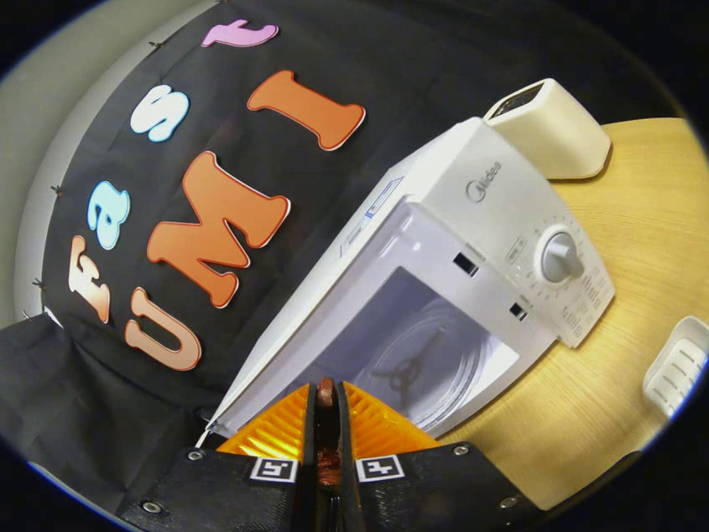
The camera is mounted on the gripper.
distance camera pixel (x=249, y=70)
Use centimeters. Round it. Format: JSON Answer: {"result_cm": 52}
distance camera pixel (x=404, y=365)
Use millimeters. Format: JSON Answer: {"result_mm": 383}
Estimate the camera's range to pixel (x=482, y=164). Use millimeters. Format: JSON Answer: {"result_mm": 137}
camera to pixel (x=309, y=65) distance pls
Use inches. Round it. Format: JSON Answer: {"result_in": 21}
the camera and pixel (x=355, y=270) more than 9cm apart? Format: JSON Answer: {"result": true}
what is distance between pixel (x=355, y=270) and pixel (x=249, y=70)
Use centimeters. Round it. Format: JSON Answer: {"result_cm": 76}
